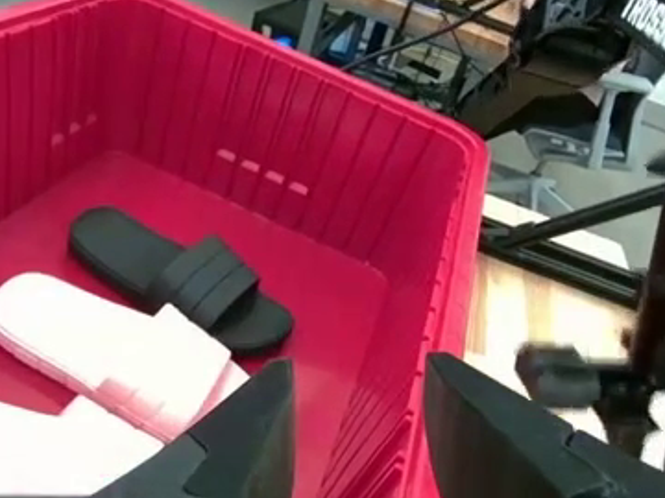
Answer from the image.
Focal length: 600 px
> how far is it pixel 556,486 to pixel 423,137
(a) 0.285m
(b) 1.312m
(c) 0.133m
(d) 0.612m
(d) 0.612m
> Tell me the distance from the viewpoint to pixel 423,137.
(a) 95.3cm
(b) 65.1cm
(b) 65.1cm
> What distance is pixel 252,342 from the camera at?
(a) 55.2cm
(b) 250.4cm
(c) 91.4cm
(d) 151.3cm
(a) 55.2cm
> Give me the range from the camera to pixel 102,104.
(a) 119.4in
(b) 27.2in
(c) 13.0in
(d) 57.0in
(b) 27.2in
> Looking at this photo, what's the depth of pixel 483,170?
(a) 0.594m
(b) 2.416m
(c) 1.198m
(a) 0.594m
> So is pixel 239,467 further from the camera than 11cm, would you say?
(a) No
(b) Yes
(a) No
